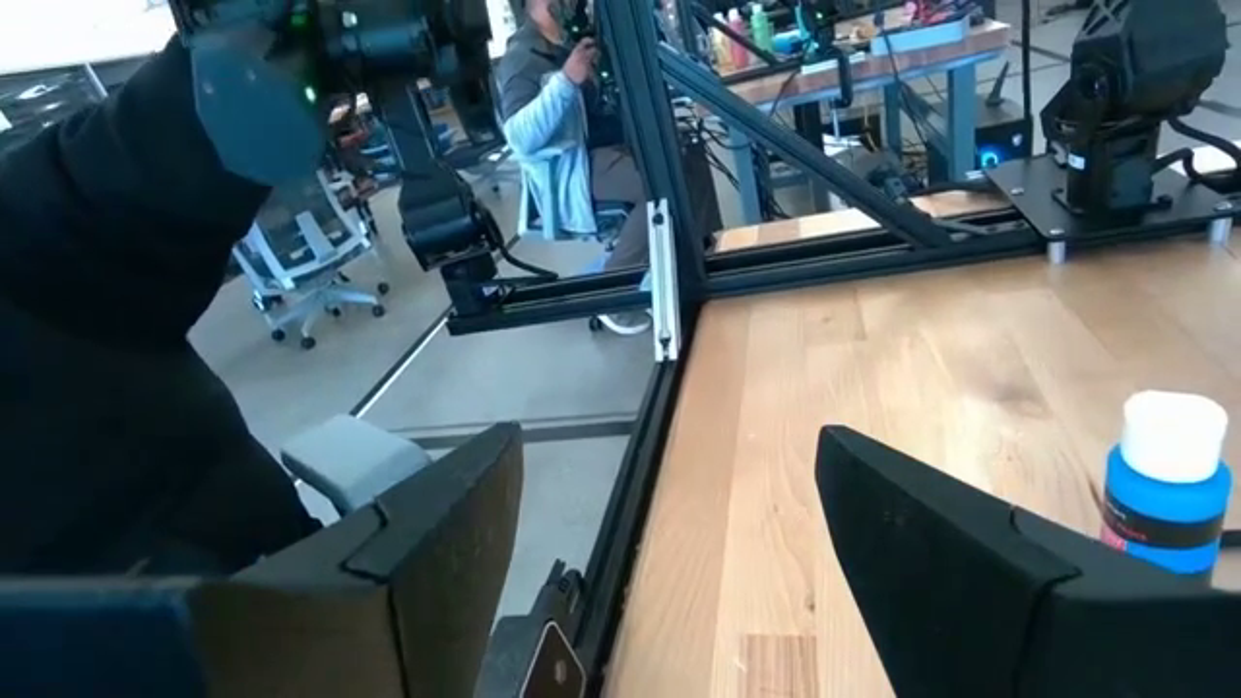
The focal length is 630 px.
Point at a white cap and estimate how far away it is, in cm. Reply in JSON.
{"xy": [1174, 419], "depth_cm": 21.4}
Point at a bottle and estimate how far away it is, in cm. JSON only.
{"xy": [1170, 477], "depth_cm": 21.7}
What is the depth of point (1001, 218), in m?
0.571
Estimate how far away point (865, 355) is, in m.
0.470
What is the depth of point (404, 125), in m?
0.574
